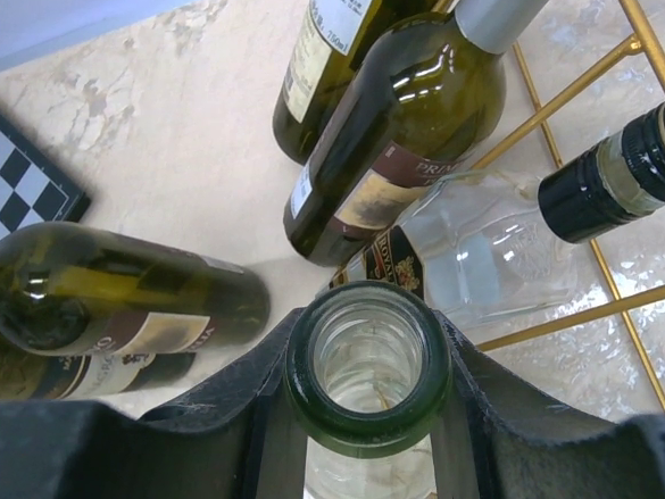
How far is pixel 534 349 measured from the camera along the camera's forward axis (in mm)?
346

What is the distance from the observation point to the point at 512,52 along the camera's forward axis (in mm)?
390

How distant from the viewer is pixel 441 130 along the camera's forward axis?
23.3 cm

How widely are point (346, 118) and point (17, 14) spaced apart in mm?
526

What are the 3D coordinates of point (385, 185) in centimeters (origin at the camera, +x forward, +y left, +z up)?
(26.6, -2.9, 3.4)

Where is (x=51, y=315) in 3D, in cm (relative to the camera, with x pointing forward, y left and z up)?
(25.9, 14.1, -3.3)

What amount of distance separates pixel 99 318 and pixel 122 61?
1.265ft

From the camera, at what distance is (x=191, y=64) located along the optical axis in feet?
1.707

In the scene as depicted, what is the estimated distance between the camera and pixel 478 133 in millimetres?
236

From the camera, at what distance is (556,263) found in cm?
18.8

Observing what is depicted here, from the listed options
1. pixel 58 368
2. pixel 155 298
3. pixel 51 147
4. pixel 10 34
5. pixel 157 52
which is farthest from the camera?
pixel 10 34

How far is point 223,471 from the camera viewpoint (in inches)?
2.61

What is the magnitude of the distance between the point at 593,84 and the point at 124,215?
0.448 m

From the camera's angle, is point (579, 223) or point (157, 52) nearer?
point (579, 223)

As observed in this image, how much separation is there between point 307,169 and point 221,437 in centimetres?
26.9

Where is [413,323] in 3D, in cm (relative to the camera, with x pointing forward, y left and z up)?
(11.4, -1.9, -1.7)

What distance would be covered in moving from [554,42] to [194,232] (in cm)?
35.4

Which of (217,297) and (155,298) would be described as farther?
(217,297)

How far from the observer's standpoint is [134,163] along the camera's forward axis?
20.70 inches

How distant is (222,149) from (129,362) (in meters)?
0.213

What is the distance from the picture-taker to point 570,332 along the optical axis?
0.339m

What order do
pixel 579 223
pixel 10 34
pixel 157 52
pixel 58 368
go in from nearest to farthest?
pixel 579 223 < pixel 58 368 < pixel 157 52 < pixel 10 34

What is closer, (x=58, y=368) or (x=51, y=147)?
(x=58, y=368)
